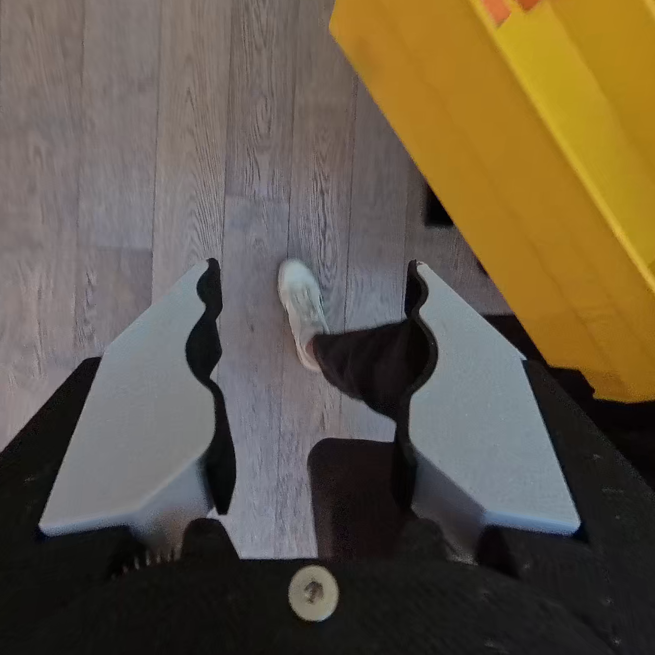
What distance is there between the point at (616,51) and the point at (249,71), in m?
0.945 metres
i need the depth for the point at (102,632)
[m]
0.048 metres
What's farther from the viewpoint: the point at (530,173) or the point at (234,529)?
the point at (234,529)
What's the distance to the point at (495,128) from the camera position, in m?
0.193 metres
